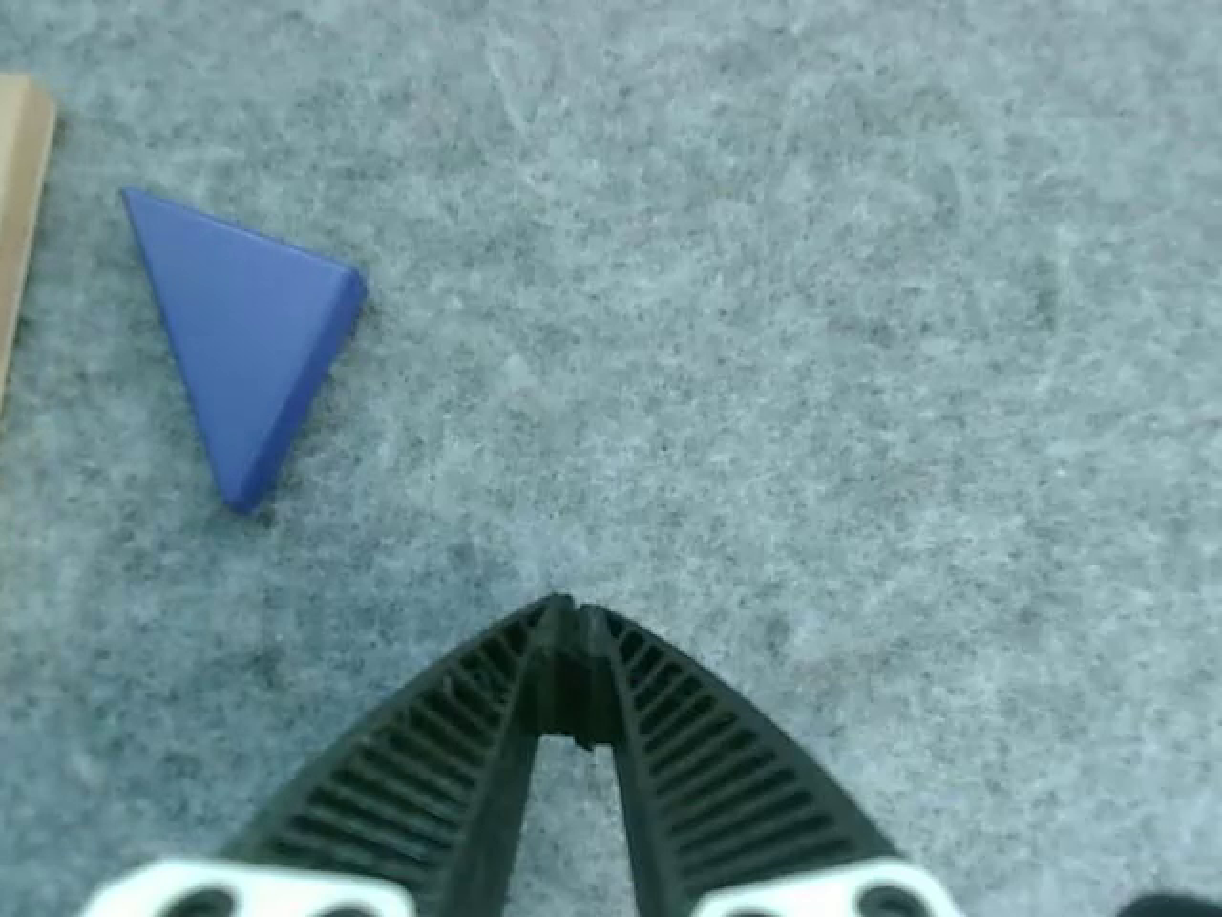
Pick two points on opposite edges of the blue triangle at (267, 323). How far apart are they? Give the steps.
Actual span: about 3.3 cm
Endpoints: (174, 354), (364, 291)
Apparent span = sqrt((364 - 174)^2 + (354 - 291)^2) = 200 px
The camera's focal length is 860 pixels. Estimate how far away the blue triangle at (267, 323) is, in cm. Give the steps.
Depth = focal length * actual span / apparent span = 860 * 3.3 / 200 = 14.2 cm
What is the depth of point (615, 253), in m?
0.159
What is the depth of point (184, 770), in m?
0.140
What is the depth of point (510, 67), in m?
0.170
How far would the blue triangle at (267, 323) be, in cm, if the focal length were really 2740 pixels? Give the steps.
Depth = focal length * actual span / apparent span = 2740 * 3.3 / 200 = 45.2 cm
